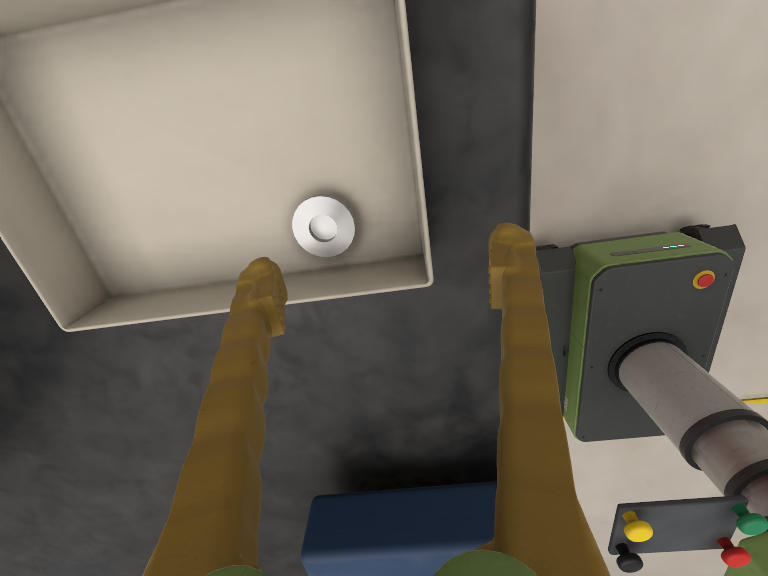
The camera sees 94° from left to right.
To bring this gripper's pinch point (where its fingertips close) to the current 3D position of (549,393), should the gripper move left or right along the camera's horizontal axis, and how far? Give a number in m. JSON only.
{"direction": "right", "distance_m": 0.035}

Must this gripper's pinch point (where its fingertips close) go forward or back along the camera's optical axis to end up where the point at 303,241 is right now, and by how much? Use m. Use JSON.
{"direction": "forward", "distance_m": 0.084}

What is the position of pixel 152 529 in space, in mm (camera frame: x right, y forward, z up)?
(-285, 445, -298)

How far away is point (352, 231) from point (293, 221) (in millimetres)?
41

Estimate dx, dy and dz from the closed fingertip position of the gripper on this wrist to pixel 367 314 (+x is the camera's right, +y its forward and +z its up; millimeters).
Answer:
(-14, 125, -33)

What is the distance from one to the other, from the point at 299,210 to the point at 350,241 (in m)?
0.041

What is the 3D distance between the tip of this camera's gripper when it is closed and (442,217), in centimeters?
10.4

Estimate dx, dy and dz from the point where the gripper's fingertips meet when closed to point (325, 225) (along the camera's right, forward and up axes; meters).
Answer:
(-0.042, 0.083, 0.033)

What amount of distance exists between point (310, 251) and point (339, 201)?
0.043 m

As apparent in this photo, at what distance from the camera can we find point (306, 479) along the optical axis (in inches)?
15.55

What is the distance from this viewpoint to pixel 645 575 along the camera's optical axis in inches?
73.61

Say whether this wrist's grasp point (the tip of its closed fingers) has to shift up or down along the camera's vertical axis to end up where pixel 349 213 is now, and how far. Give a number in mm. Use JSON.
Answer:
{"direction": "up", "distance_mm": 40}

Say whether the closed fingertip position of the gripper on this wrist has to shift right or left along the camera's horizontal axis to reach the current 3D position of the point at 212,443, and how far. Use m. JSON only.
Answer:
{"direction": "left", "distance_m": 0.037}

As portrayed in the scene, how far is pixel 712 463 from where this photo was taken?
0.685 meters

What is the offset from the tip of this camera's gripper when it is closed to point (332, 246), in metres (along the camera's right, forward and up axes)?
(-0.037, 0.085, 0.018)

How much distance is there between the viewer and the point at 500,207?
256 millimetres

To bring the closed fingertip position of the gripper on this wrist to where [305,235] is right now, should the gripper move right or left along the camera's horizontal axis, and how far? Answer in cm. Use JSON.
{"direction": "left", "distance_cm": 5.5}

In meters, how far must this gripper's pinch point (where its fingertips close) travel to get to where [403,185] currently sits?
0.097

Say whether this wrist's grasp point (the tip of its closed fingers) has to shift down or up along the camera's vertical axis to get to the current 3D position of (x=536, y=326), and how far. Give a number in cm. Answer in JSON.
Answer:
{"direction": "down", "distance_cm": 2.2}

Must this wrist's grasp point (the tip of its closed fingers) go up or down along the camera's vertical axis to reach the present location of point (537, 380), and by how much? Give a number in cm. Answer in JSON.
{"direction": "down", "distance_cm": 3.2}
